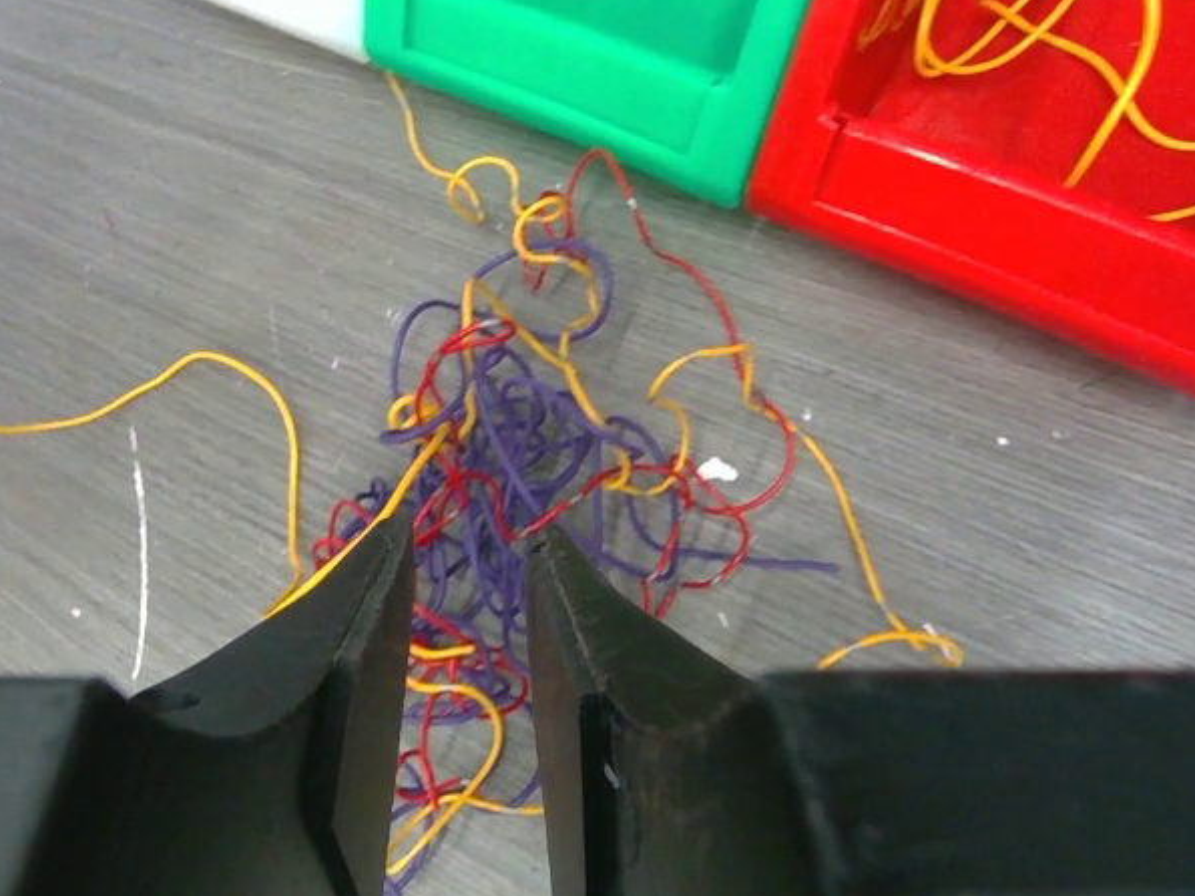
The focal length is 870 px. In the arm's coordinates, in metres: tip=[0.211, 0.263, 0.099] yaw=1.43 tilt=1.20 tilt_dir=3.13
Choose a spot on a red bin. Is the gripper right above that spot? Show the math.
Red bin: pixel (914, 165)
Going straight down, the gripper lands at: (568, 600)
Gap right in the image ≈ 0.088 m
Gap up in the image ≈ 0.083 m
Image right, in the arm's axes = (cos(yaw), sin(yaw)) = (cos(1.43), sin(1.43)) = (0.140, 0.990)
Image up, in the arm's axes = (-sin(yaw), cos(yaw)) = (-0.990, 0.140)
Move = gap right * image right + gap up * image up = 0.088 * (0.140, 0.990) + 0.083 * (-0.990, 0.140) = (-0.070, 0.099) m
Target = tip + move = (0.211, 0.263) + (-0.070, 0.099) = (0.141, 0.362) m
Distance to move = sqrt((-0.070)^2 + 0.099^2) = 0.121 m
Lined up (within 0.02 m)? 0.121 >= 0.02, so no
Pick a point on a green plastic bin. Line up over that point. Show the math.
Green plastic bin: pixel (619, 43)
Going straight down, the gripper lands at: (568, 600)
Gap right in the image ≈ 0.027 m
Gap up in the image ≈ 0.130 m
Image right, in the arm's axes = (cos(yaw), sin(yaw)) = (cos(1.43), sin(1.43)) = (0.140, 0.990)
Image up, in the arm's axes = (-sin(yaw), cos(yaw)) = (-0.990, 0.140)
Move = gap right * image right + gap up * image up = 0.027 * (0.140, 0.990) + 0.130 * (-0.990, 0.140) = (-0.125, 0.045) m
Target = tip + move = (0.211, 0.263) + (-0.125, 0.045) = (0.086, 0.308) m
Distance to move = sqrt((-0.125)^2 + 0.045^2) = 0.133 m
Lined up before moving (within 0.02 m)? 0.133 >= 0.02, so no
